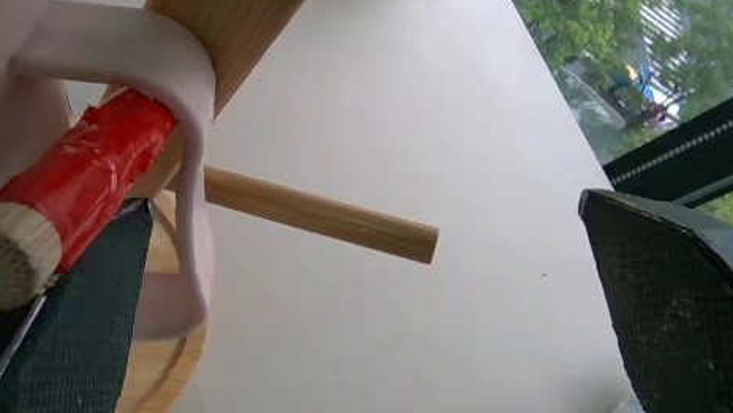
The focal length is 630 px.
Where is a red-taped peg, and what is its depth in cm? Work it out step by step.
Pixel: (75, 193)
Opposite edges: (30, 167), (97, 234)
Apparent size = sqrt((97 - 30)**2 + (234 - 167)**2) = 95 px
Actual size ~ 1.0 cm
Distance from the camera = focal length * actual size / apparent size = 630 * 1.0 / 95 = 6.6 cm
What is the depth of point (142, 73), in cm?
9.0
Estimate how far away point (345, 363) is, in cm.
25.1
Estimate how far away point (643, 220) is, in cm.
8.5
